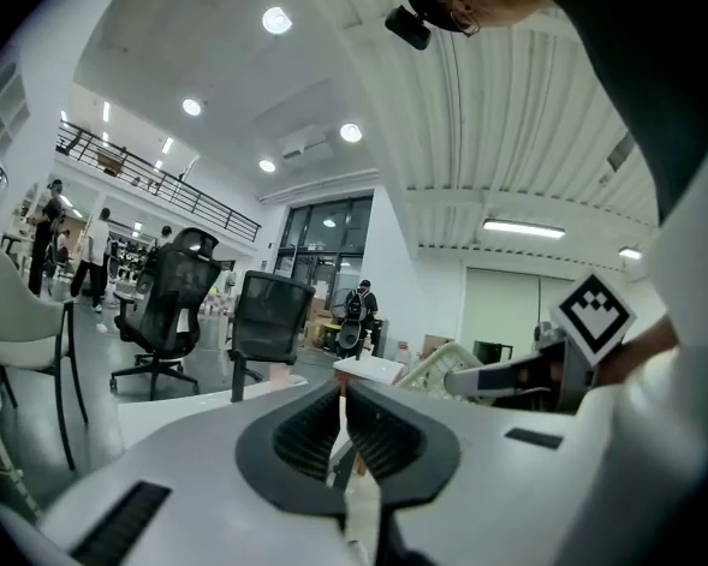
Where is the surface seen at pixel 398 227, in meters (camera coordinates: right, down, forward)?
(1.100, -1.365, 4.352)

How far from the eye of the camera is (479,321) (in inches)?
130.00

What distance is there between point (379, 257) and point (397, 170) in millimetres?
2654

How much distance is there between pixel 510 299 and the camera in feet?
10.37

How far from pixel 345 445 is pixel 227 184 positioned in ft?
24.17

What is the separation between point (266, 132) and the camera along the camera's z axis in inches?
160.61

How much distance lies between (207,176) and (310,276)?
4.83m

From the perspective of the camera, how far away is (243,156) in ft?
15.98

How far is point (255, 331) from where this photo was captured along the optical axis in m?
1.11

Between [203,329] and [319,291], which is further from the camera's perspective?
[319,291]

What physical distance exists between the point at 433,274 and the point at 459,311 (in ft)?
3.15

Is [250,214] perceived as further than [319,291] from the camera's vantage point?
Yes

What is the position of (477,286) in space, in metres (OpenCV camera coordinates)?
(2.618, 0.058, 3.468)

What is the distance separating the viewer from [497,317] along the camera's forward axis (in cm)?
318.2

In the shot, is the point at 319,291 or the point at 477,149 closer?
the point at 477,149

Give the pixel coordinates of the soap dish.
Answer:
(436,369)

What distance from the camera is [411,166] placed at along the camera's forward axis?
1883 mm

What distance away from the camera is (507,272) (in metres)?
3.29
